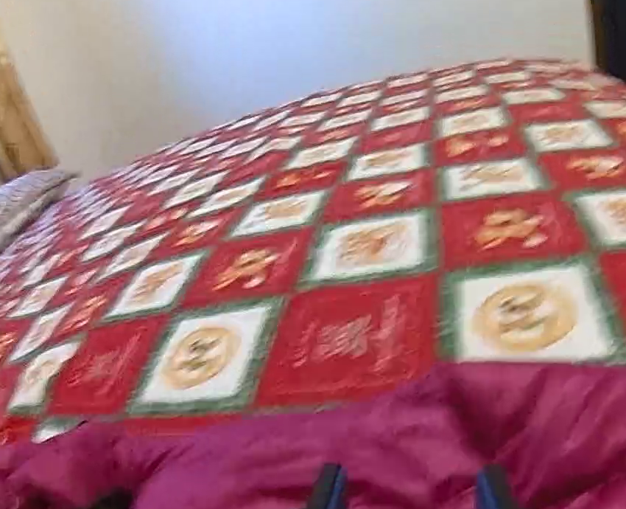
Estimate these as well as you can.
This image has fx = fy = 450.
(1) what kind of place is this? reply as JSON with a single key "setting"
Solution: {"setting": "bedroom"}
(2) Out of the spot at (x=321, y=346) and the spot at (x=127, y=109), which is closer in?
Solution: the spot at (x=321, y=346)
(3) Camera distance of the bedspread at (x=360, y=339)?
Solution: 8.9 inches
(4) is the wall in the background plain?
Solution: Yes, it's plain.
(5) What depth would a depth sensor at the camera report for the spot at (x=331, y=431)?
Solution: 6.1 inches
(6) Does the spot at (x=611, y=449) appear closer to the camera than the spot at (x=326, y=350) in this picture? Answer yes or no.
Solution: yes
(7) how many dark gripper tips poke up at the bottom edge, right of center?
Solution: Two dark tips are visible there.
